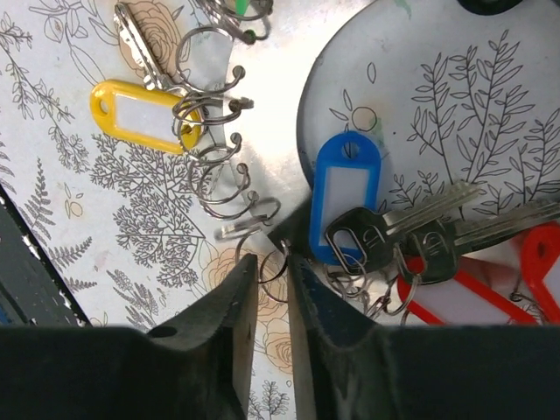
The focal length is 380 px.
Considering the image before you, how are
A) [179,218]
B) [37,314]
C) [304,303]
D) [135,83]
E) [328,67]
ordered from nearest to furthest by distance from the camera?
[304,303]
[328,67]
[135,83]
[179,218]
[37,314]

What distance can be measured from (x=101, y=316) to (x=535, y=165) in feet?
0.701

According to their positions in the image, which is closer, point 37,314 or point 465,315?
point 465,315

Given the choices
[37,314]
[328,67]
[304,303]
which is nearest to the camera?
[304,303]

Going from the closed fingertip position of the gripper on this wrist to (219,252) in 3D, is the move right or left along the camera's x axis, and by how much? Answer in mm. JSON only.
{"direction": "left", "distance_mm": 24}

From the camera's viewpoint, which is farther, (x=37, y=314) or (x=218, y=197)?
(x=37, y=314)

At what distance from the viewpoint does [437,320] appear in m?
0.133

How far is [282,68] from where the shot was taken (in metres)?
0.126

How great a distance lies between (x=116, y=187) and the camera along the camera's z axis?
0.168 meters

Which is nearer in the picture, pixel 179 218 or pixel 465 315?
pixel 465 315

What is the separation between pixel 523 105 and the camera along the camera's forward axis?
0.371 feet

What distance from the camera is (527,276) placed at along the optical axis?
0.404ft

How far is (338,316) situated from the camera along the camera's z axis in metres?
0.084

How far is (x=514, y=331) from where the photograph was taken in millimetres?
34

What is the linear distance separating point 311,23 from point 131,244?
126 mm

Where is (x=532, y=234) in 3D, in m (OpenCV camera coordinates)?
(0.081, 0.008, 0.122)

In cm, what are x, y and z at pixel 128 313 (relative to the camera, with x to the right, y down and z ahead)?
(-8.2, 5.6, 20.1)

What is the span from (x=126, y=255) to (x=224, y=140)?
8.2 cm

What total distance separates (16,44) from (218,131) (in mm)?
93

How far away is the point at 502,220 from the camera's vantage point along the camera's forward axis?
5.01 inches

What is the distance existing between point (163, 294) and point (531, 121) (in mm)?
168

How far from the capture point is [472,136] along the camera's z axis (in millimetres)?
120

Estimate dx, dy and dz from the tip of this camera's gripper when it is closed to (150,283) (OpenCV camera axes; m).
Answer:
(-0.062, 0.017, 0.037)

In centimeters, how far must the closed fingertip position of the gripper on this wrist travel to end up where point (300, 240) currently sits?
1.4

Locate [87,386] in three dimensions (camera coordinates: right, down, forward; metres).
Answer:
(-0.016, 0.015, 0.031)

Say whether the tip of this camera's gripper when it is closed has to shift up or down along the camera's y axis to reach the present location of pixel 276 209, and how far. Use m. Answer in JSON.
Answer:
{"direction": "up", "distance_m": 0.020}

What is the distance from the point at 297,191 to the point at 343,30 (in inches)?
2.23
